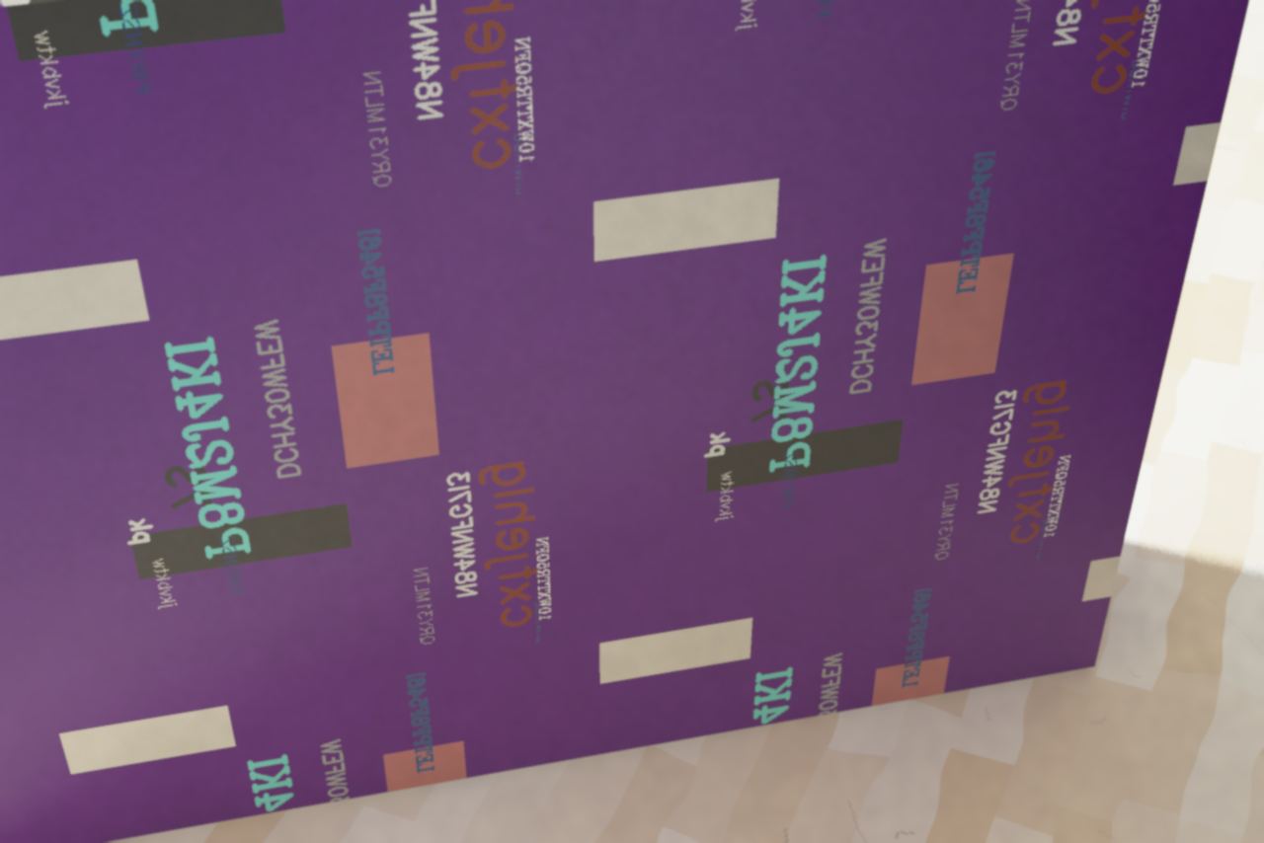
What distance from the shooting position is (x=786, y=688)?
0.465 metres

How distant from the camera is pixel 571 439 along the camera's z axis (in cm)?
39.8

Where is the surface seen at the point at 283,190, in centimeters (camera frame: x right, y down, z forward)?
(-6.3, -4.2, 34.4)

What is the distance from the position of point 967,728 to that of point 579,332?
6.37 inches

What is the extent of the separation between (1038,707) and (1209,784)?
0.146 feet

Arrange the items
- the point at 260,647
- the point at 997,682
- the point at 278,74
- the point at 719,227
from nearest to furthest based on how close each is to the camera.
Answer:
the point at 278,74 → the point at 719,227 → the point at 260,647 → the point at 997,682

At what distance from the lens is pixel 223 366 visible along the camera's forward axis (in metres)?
0.366

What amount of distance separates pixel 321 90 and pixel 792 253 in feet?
0.332

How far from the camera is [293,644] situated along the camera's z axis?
417 millimetres

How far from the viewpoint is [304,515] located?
39.5cm

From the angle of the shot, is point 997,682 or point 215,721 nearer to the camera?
point 215,721

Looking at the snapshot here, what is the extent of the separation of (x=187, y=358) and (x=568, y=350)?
0.245 ft

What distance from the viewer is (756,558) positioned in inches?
17.06

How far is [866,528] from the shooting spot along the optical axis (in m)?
0.435

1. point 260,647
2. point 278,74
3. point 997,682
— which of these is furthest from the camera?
point 997,682

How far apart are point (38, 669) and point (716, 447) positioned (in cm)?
15.2

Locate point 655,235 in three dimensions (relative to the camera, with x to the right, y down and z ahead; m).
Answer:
(0.004, -0.036, 0.369)

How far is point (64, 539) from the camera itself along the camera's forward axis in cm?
38.4

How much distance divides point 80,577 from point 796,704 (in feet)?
0.580

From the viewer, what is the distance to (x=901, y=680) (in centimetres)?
47.3

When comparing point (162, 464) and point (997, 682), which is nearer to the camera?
point (162, 464)

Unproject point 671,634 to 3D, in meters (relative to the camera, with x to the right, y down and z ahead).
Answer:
(0.009, 0.050, 0.443)
